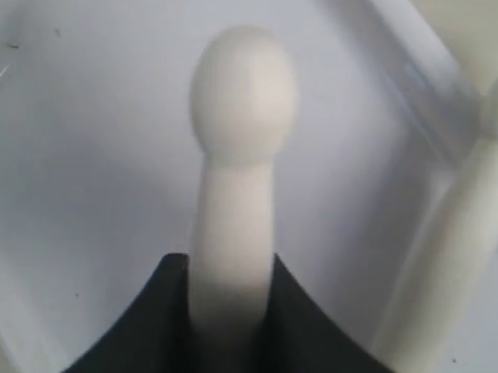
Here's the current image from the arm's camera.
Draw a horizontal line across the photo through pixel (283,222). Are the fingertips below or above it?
Below

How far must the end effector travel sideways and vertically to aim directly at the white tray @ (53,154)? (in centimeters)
Left by 6.2 cm / up by 0.4 cm

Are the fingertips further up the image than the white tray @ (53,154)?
No

